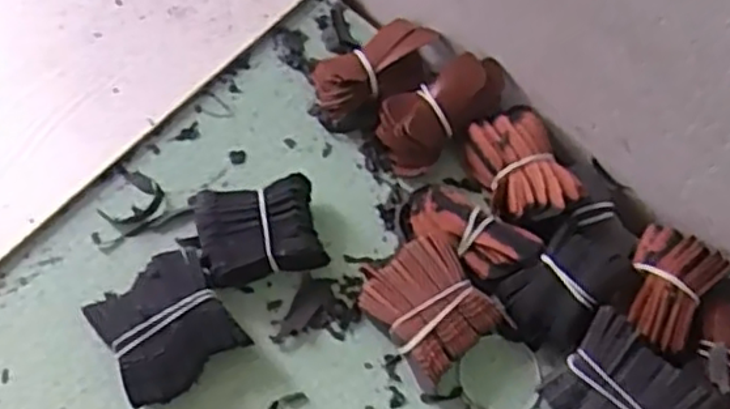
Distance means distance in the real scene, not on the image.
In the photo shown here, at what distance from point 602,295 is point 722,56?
0.160 metres

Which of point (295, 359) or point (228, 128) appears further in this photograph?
point (228, 128)

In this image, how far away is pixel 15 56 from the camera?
1.841 ft

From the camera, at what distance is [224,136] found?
549 millimetres

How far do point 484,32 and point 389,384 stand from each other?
0.751 feet

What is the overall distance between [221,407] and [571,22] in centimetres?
30.5

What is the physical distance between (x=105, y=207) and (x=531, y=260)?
0.921ft

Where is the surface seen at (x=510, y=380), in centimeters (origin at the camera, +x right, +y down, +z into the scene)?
(9.0, 10.9, 48.8)

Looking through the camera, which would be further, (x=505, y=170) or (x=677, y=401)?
(x=505, y=170)

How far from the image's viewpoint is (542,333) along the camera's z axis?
1.608 feet

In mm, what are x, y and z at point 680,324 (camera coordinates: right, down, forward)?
(186, 71, 468)

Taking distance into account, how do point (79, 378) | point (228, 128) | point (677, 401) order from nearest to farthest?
point (677, 401), point (79, 378), point (228, 128)

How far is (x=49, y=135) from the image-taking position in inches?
21.23

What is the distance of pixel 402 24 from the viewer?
1.794 ft

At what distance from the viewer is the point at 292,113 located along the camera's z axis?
55.3cm

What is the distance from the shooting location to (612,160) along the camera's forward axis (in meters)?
0.497

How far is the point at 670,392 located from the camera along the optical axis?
440mm

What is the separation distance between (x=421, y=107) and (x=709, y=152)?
0.180m

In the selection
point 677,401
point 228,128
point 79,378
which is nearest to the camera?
point 677,401

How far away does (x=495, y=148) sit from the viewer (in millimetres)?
513

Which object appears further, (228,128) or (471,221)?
(228,128)

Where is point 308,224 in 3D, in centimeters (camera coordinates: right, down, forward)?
(-3.6, 1.2, 49.8)

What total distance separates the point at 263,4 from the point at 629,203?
11.59 inches
